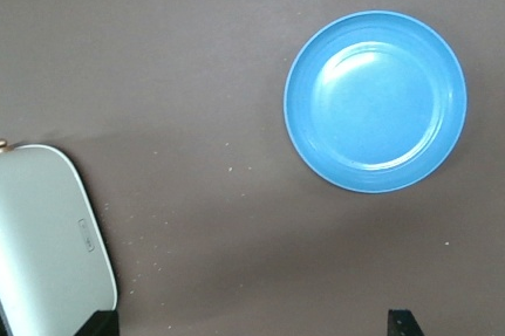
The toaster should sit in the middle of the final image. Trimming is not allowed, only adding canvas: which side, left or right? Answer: left
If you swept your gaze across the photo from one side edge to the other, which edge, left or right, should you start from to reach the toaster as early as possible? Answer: left
